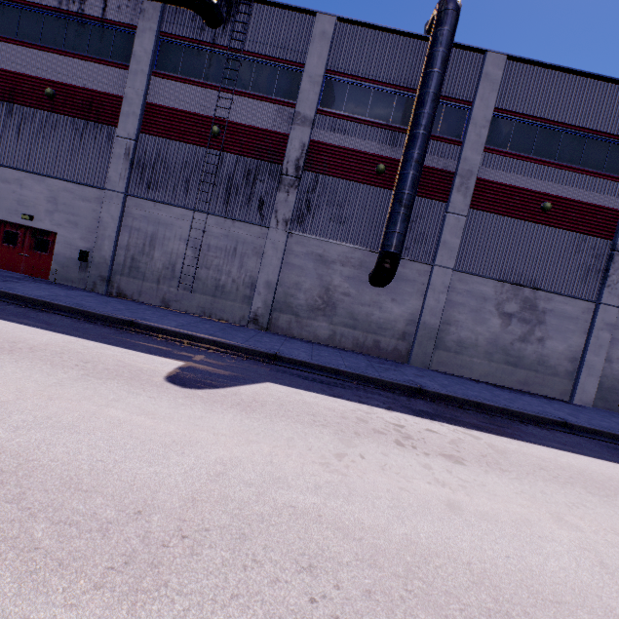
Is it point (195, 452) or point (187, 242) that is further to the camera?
point (187, 242)

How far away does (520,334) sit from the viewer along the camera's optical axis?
1503 cm

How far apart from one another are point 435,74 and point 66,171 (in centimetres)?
1725

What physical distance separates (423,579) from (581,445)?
9.04 meters

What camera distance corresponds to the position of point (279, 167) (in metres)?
14.9

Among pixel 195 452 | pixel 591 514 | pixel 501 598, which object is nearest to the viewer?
pixel 501 598

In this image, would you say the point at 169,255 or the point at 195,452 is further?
the point at 169,255

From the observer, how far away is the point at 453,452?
641 cm

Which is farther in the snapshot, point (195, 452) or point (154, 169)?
point (154, 169)

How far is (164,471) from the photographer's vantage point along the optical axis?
382cm

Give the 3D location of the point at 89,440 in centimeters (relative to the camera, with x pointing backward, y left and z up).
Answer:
(-408, 288, -171)

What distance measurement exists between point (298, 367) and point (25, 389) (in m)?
6.71

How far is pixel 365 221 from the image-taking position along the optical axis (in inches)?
587

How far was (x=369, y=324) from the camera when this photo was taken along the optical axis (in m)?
15.1

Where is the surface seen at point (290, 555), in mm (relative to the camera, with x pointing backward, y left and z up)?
(-3031, 181, -2384)

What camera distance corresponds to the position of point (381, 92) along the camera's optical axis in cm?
1475

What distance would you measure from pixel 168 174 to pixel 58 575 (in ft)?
52.4

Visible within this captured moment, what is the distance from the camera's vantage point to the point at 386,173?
1479 cm

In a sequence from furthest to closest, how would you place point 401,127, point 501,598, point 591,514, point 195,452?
point 401,127, point 591,514, point 195,452, point 501,598

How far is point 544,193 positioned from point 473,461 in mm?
14352

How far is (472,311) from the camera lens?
1501 cm

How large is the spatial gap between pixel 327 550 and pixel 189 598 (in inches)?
53.8

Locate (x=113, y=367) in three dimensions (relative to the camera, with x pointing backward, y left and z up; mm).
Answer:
(-6738, 4230, -1263)
